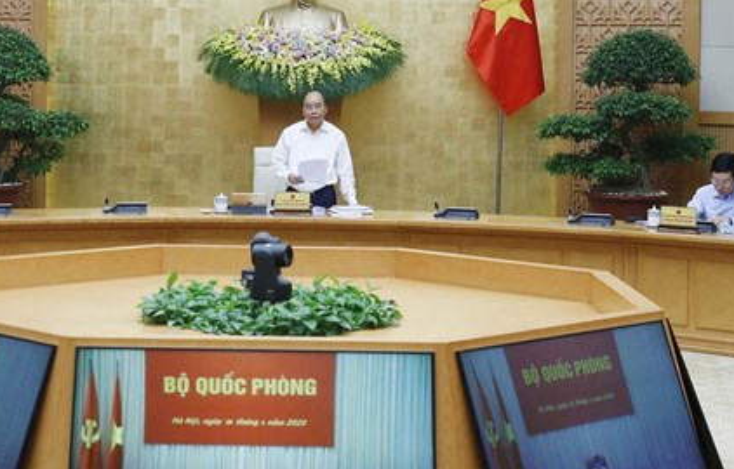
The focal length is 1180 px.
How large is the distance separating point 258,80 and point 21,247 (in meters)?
2.50

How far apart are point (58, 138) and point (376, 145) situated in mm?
2563

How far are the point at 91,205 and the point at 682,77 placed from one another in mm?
4710

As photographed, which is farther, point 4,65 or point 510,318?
point 4,65

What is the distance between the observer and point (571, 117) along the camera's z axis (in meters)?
8.50

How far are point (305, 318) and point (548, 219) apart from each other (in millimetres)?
4331

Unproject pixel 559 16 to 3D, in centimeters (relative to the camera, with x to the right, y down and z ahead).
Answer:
(152, -173, 940)

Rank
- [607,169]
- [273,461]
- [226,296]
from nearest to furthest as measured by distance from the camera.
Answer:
1. [273,461]
2. [226,296]
3. [607,169]

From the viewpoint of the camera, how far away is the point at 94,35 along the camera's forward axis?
9433 millimetres

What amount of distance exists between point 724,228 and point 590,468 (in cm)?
398

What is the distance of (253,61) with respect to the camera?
863 centimetres

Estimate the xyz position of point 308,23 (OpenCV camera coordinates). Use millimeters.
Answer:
(-446, -1623, 9013)

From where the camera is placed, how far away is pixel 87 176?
9.55 meters

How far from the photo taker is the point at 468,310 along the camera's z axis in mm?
3790

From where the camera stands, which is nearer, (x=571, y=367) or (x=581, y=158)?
(x=571, y=367)

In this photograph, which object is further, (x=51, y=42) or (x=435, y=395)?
(x=51, y=42)

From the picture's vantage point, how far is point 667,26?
9.11 metres

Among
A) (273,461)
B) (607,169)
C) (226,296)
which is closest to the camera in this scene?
(273,461)

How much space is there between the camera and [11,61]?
827 cm

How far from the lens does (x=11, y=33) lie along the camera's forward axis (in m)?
8.43

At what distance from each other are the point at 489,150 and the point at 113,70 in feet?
10.3

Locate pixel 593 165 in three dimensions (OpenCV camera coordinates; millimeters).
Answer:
(1593, -485, 8383)

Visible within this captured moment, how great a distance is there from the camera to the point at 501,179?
9.62 metres
